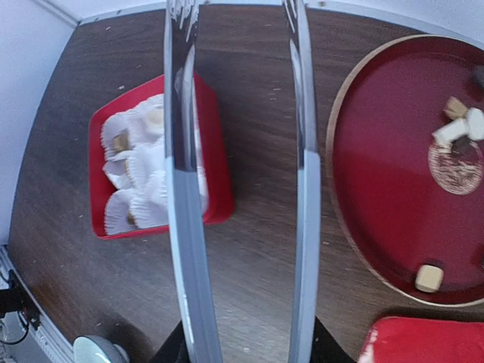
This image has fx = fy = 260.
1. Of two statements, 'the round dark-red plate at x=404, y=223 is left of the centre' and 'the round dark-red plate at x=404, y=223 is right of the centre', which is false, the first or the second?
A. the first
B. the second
A
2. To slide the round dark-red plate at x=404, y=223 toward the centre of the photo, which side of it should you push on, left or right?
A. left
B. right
B
